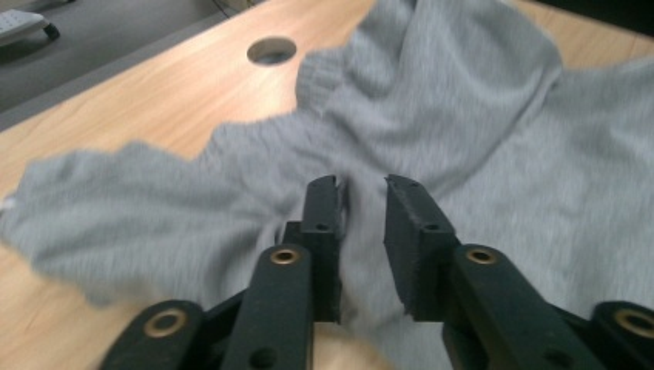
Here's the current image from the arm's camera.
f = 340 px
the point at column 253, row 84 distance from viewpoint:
30.4 centimetres
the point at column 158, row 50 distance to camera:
138.9 centimetres
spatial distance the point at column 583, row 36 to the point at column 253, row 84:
32.4 centimetres
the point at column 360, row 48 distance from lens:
23.2 centimetres
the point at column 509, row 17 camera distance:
22.0 centimetres
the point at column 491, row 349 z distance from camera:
5.2 centimetres
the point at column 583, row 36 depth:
32.6 centimetres
